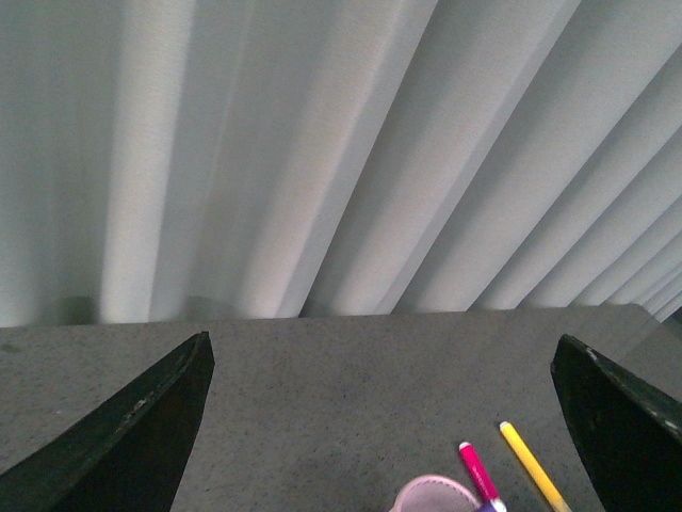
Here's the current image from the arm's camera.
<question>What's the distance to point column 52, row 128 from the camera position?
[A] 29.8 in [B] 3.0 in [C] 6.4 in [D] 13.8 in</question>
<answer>D</answer>
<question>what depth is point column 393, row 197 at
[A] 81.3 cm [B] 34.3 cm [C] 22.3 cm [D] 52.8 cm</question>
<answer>D</answer>
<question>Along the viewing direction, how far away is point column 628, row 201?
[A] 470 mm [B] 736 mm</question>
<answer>B</answer>
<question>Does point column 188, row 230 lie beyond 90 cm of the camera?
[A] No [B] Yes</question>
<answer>A</answer>
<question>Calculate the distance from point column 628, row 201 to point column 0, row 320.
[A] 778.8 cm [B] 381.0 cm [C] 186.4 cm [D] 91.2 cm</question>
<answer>D</answer>
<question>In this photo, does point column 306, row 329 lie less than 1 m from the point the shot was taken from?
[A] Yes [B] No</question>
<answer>A</answer>
